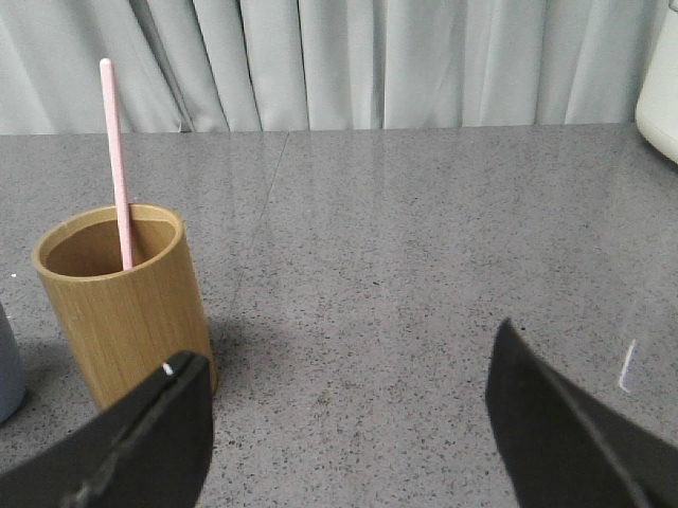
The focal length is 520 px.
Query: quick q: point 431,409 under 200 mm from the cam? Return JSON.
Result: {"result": false}
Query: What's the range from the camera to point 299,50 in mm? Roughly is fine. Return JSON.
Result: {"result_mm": 709}
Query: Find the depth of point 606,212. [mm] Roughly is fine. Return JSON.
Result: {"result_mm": 547}
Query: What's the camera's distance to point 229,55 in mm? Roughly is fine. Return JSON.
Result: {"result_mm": 713}
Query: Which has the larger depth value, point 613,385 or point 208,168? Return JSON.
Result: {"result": "point 208,168"}
